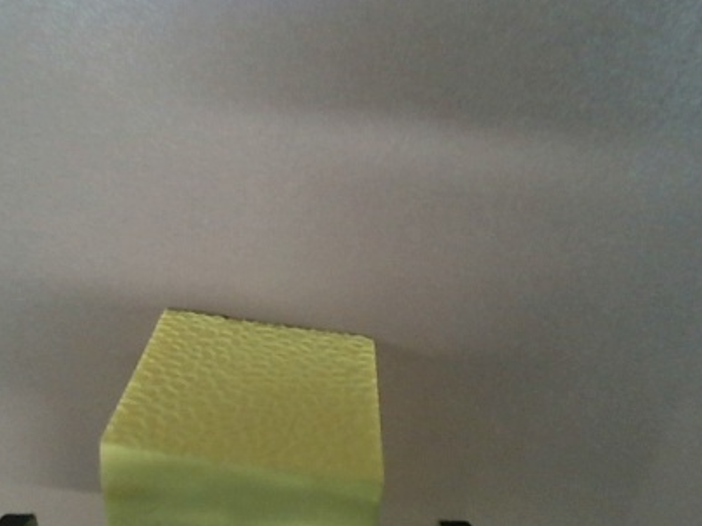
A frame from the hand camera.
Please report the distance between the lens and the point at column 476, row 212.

It's roughly 0.177 m from the lens.

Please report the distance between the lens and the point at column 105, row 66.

It's roughly 0.161 m from the lens.

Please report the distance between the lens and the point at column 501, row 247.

It's roughly 0.181 m from the lens.

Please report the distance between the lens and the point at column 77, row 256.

It's roughly 0.179 m from the lens.

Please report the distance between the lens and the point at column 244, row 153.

It's roughly 0.170 m from the lens.

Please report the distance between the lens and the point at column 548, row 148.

It's roughly 0.171 m from the lens.

